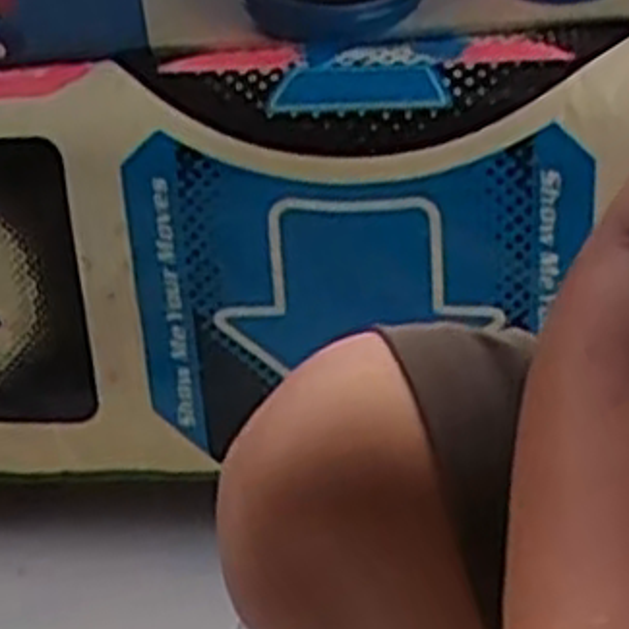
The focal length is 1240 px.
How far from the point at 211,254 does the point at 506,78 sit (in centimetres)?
20.5

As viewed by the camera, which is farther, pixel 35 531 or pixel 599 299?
pixel 35 531

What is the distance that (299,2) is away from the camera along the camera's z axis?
0.762 meters

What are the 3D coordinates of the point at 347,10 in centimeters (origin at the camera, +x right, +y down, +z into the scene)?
(2.0, -18.7, 76.6)

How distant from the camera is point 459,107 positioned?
732 millimetres

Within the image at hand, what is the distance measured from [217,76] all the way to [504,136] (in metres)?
0.179

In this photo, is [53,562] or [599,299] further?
[53,562]

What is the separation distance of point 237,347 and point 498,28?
0.850 feet

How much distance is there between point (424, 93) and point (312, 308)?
0.146 meters

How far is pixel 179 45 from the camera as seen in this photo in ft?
2.525

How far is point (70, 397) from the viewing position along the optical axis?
803mm

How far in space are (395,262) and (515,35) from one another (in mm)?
165

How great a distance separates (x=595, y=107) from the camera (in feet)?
2.397

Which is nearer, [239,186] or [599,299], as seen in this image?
[599,299]

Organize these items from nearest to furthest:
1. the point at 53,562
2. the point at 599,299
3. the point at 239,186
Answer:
the point at 599,299, the point at 239,186, the point at 53,562

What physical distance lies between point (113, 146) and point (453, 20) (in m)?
0.227

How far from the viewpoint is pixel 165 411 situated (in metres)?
0.799

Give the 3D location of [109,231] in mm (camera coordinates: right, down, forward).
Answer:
(-127, -51, 761)

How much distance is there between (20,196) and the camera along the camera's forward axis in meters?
0.753

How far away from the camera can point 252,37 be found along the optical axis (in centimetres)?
76.5

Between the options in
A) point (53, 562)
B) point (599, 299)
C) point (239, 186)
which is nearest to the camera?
point (599, 299)

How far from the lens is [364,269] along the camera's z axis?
0.749m

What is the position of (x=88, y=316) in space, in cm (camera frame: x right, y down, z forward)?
(-14.5, 0.1, 78.9)
